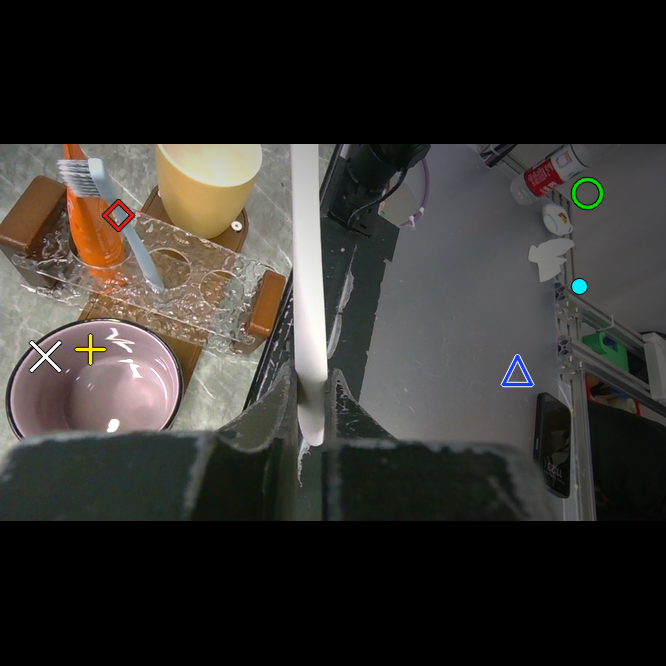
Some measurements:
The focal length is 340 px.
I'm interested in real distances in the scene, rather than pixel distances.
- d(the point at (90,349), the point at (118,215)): 10.8 cm
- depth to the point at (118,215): 17.9 cm
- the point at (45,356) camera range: 20.1 cm
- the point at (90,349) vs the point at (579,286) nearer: The point at (90,349)
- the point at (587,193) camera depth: 82.5 cm
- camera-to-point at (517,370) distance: 55.5 cm
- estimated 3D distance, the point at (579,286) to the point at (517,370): 34.5 cm
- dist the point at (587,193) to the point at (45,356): 107.8 cm
